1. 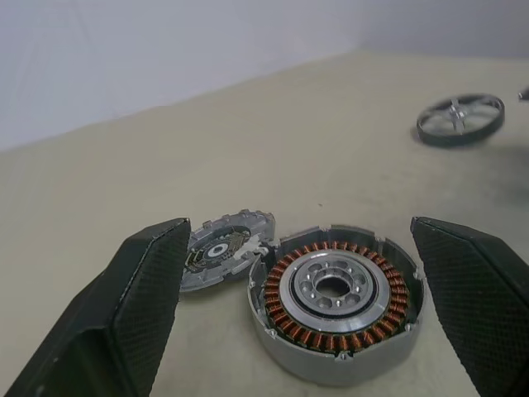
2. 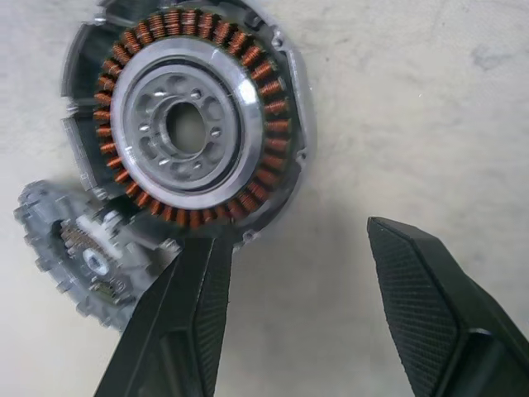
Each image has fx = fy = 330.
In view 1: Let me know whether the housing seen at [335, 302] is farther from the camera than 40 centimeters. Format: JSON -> {"answer": false}
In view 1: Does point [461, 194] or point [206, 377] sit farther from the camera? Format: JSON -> {"answer": "point [461, 194]"}
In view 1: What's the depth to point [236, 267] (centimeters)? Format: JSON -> {"answer_cm": 18.6}
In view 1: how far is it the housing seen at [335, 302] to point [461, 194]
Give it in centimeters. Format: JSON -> {"answer_cm": 15.6}
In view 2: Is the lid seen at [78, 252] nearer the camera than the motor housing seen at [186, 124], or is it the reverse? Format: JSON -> {"answer": "motor housing"}
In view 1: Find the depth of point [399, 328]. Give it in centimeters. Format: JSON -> {"answer_cm": 14.8}
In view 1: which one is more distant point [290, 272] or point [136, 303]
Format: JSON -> {"answer": "point [290, 272]"}
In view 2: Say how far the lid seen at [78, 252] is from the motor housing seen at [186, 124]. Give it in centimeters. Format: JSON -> {"answer_cm": 8.6}
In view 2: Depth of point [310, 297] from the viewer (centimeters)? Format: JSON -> {"answer_cm": 12.4}
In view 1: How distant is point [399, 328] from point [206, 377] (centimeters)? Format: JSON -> {"answer_cm": 9.2}
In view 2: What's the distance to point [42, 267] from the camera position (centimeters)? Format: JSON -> {"answer_cm": 16.0}
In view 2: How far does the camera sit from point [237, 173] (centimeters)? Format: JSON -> {"answer_cm": 10.9}
